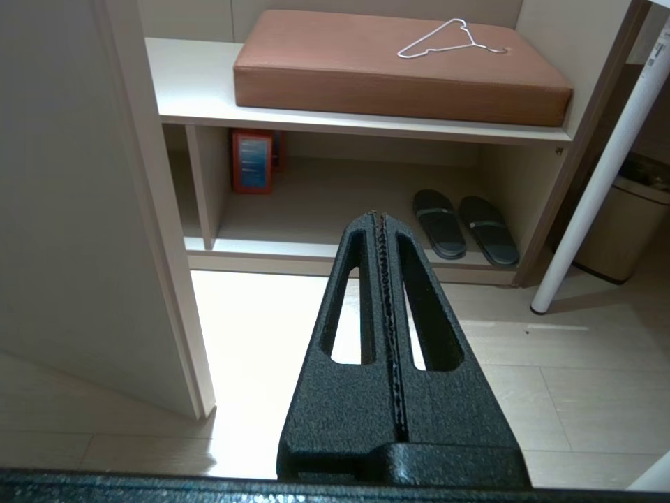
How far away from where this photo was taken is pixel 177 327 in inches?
26.48

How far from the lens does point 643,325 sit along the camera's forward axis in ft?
3.52

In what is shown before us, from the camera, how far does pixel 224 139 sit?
1.18 meters

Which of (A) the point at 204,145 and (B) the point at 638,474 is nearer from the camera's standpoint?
(B) the point at 638,474

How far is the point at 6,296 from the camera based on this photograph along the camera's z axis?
2.563 feet

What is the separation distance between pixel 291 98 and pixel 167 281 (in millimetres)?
487

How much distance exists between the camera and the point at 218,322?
1020mm

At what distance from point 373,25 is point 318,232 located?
1.750 feet

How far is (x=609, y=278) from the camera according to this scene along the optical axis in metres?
1.18

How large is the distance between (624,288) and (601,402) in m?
0.38

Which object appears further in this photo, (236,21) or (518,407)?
(236,21)

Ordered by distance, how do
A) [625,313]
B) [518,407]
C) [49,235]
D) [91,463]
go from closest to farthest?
[49,235] → [91,463] → [518,407] → [625,313]

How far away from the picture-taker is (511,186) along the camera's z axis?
46.34 inches

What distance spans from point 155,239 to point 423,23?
3.034 ft

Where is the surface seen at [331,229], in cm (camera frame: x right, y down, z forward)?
(-1.1, -5.9, 121.0)

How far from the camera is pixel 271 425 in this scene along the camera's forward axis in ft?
2.79

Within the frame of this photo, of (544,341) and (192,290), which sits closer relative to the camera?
(192,290)

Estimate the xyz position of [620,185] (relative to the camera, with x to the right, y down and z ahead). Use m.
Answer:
(0.676, -0.157, 1.073)

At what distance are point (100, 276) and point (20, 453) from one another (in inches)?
16.01

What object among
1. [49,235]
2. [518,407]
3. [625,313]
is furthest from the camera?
[625,313]

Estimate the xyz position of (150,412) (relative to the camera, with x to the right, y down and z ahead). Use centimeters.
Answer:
(-35.2, 30.5, 85.3)

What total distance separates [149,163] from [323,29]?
72.2cm

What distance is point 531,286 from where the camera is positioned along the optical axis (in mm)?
1151
